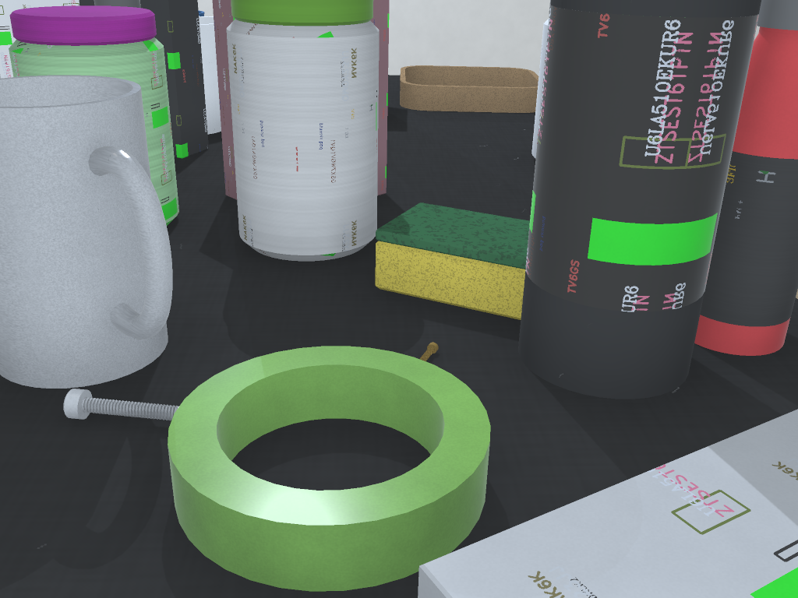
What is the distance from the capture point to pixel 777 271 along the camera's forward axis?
35.3cm

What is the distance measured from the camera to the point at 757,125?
0.332 metres

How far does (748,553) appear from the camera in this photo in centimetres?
19.7

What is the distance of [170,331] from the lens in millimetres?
380

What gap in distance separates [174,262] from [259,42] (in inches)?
5.22

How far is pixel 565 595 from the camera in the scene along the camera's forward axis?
0.601 feet

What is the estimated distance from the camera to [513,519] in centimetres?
26.2

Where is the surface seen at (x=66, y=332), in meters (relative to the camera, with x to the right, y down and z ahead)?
(-0.133, 0.013, 0.321)

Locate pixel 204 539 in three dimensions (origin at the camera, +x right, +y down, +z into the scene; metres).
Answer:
(-0.058, 0.072, 0.241)

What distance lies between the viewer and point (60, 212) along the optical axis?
11.89 inches

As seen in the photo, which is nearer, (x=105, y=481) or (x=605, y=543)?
(x=605, y=543)

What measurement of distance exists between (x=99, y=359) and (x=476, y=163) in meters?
0.418

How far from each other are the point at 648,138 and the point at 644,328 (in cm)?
7.7

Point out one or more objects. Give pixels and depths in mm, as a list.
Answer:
- tray (468, 94): 867 mm

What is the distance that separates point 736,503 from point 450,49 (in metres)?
2.892

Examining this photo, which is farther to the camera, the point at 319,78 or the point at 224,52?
the point at 224,52

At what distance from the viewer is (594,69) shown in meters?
0.288

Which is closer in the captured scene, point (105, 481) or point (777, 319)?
point (105, 481)
